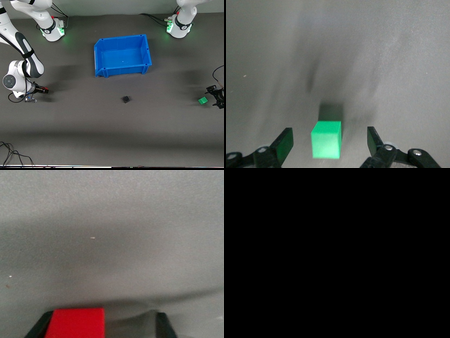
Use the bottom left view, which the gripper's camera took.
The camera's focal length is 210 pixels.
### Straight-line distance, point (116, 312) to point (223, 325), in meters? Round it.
0.08 m

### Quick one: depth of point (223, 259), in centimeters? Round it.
14 cm

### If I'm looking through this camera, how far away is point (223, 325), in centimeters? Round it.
16 cm

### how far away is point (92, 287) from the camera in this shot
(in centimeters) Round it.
14 cm

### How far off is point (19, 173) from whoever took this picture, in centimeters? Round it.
12 cm

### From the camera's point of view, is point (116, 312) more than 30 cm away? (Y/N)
N

